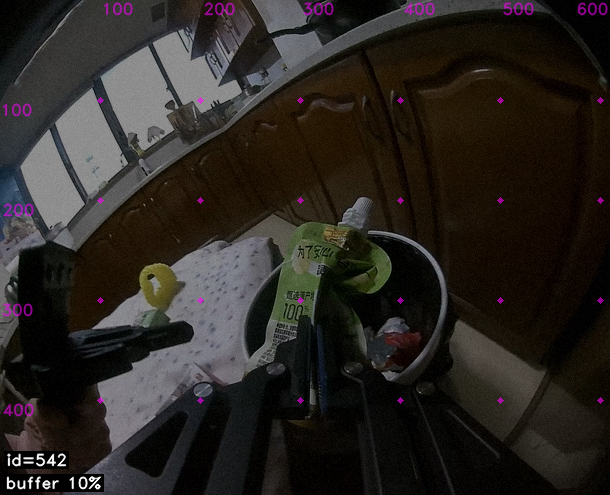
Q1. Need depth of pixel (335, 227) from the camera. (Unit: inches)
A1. 5.7

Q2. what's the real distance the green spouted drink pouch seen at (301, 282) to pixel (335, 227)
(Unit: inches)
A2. 1.6

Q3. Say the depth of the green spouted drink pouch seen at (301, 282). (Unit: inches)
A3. 5.5

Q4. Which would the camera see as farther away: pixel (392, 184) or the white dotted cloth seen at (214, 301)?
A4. pixel (392, 184)

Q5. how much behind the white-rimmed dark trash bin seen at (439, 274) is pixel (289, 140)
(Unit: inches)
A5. 23.5

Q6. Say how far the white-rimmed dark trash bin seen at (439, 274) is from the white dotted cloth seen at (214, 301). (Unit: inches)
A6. 12.1

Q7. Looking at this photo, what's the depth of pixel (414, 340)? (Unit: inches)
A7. 10.0

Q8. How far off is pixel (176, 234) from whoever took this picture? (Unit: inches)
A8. 57.5

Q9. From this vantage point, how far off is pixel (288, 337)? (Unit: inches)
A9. 5.1

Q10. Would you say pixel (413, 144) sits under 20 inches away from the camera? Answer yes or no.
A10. yes

